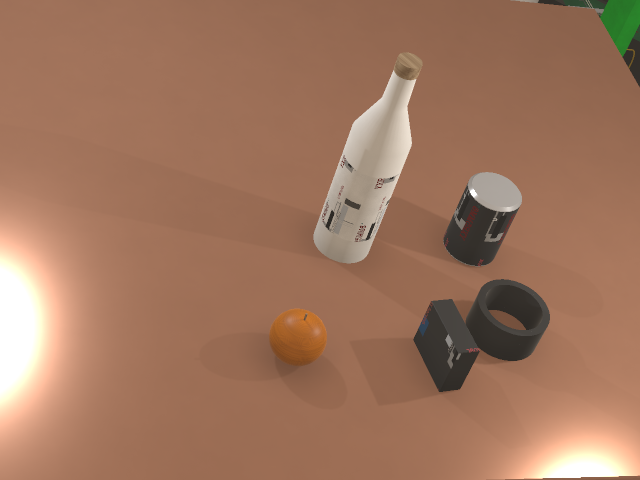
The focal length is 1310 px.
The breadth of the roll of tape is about 0.09 m.
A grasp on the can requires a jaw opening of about 0.07 m.
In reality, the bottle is 0.07 m wide.
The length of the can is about 0.13 m.
